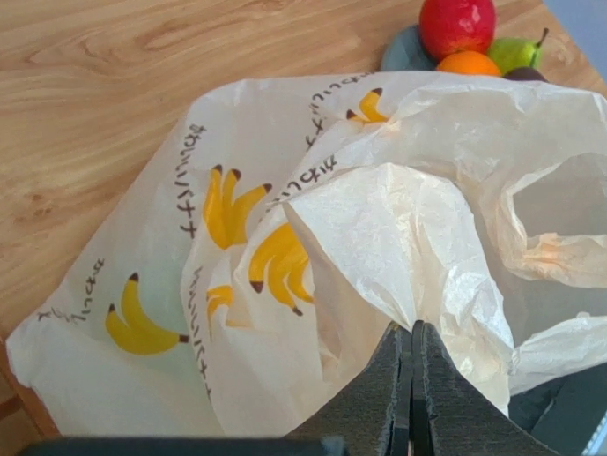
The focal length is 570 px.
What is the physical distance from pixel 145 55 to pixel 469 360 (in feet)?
1.397

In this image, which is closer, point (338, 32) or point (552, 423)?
point (552, 423)

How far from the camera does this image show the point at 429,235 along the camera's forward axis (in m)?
0.162

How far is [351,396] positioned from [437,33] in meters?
0.534

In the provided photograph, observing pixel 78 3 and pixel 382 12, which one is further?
pixel 382 12

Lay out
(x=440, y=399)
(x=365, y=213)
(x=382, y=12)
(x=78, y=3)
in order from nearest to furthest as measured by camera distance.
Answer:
(x=440, y=399), (x=365, y=213), (x=78, y=3), (x=382, y=12)

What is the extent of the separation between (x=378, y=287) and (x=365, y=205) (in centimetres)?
2.7

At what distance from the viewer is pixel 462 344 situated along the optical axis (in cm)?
15.0

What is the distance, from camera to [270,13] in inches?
22.40

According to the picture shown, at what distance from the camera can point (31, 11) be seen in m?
0.481

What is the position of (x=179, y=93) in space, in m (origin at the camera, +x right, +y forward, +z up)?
(-0.096, 0.495, 0.108)

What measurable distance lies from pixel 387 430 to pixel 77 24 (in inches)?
19.11

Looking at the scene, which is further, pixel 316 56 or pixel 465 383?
pixel 316 56

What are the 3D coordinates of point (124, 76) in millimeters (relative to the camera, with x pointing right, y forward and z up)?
(-134, 485, 116)

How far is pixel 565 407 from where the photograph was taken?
493 mm

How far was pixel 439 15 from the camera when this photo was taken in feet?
1.828

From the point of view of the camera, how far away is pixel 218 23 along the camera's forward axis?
54.1 cm

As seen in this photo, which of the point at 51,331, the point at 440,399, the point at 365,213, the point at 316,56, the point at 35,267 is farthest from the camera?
the point at 316,56

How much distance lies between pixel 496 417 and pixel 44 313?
1.123 feet

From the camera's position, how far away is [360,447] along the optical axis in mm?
72

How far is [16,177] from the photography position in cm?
42.3

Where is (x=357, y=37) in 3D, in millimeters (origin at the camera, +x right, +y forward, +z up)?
(58, 599, 195)
